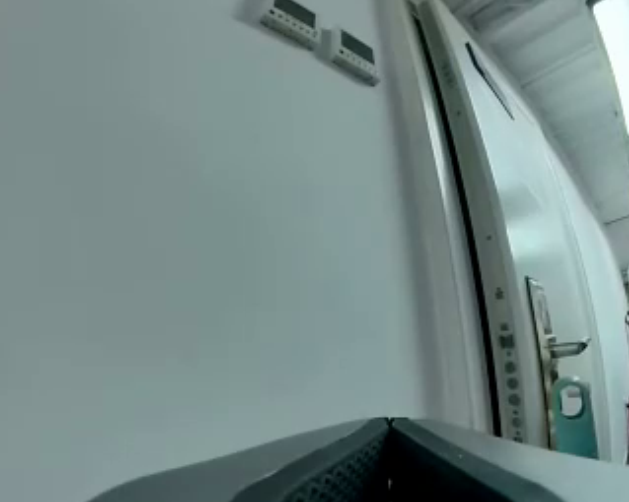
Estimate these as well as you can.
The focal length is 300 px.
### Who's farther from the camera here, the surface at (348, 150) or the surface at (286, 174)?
surface at (348, 150)

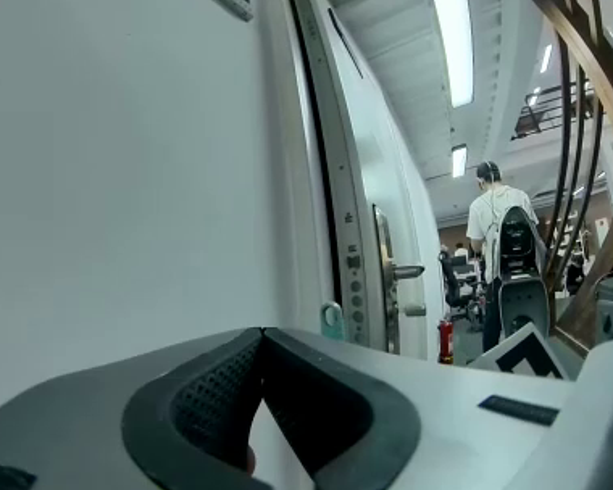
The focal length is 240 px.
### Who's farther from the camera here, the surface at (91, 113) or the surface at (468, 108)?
surface at (468, 108)

